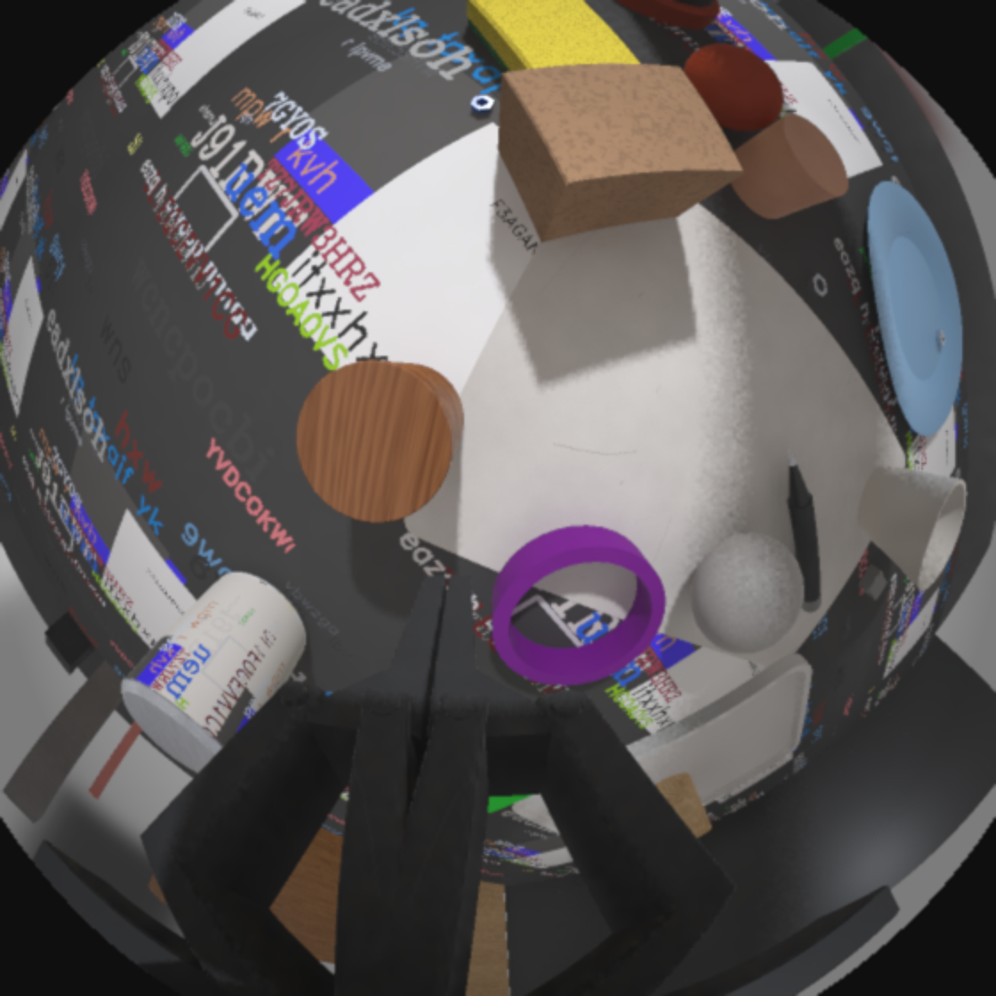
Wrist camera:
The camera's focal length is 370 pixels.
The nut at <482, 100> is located 22.5 cm from the end effector's fingertips.
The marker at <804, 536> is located 22.3 cm from the end effector's fingertips.
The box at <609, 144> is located 15.0 cm from the end effector's fingertips.
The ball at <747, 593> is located 13.8 cm from the end effector's fingertips.
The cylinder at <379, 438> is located 5.5 cm from the end effector's fingertips.
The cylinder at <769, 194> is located 23.8 cm from the end effector's fingertips.
